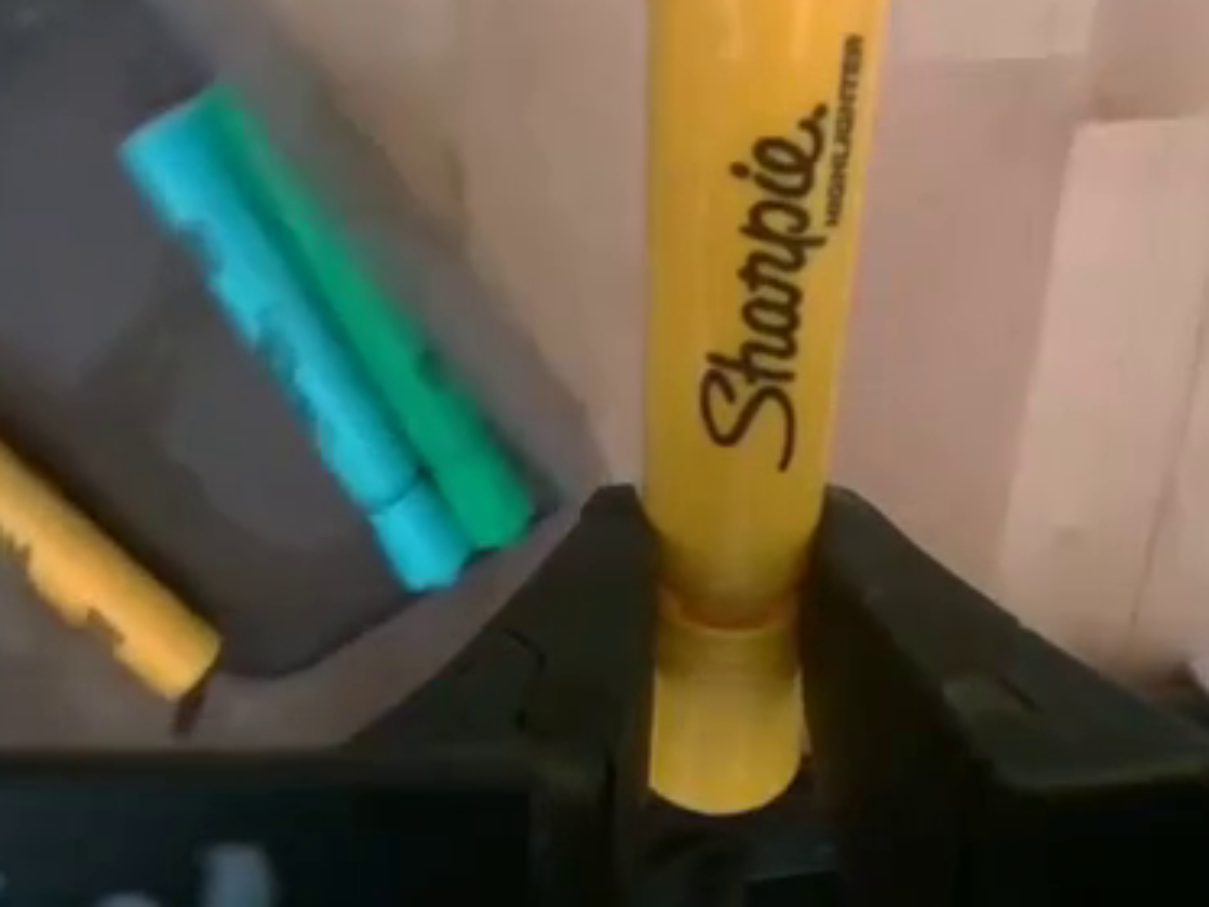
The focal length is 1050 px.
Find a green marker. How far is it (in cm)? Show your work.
Pixel: (442, 419)
Opposite edges: (221, 85), (515, 539)
Size in pixels = sqrt((515 - 221)^2 + (539 - 85)^2) = 541 px
Physical size ≈ 11.5 cm
Distance from the camera = focal length * physical size / size in pixels = 1050 * 11.5 / 541 = 22.3 cm
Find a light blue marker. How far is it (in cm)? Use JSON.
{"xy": [183, 173], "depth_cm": 20.0}
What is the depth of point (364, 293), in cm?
21.5
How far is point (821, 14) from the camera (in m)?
0.069
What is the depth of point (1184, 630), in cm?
31.2
